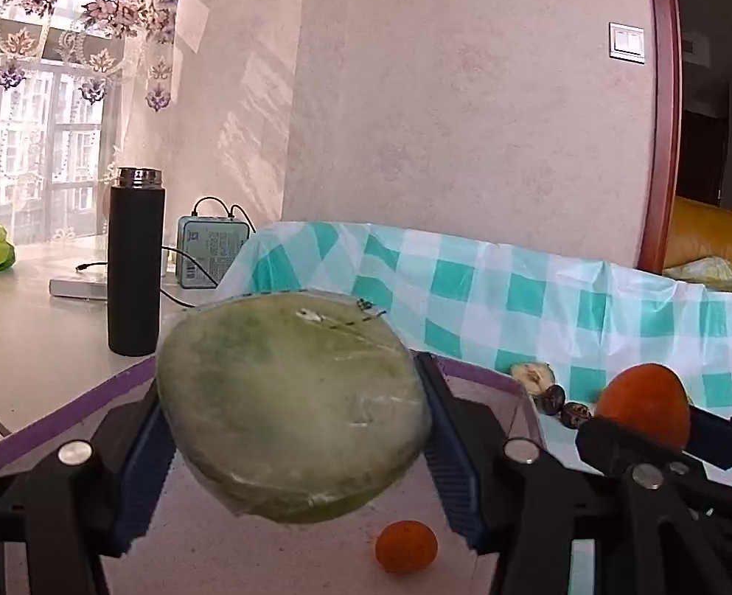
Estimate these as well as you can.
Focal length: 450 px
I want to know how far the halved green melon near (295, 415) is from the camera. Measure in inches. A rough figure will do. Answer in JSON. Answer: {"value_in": 4}
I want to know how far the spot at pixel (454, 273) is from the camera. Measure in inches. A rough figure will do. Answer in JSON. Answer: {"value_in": 26}
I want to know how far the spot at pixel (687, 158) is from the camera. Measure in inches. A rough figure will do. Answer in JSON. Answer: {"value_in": 134}
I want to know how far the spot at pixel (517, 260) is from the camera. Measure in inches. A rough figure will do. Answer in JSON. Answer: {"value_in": 26}
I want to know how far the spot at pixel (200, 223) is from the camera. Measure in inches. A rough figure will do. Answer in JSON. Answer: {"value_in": 30}
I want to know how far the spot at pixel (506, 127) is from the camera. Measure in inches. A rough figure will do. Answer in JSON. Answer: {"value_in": 38}
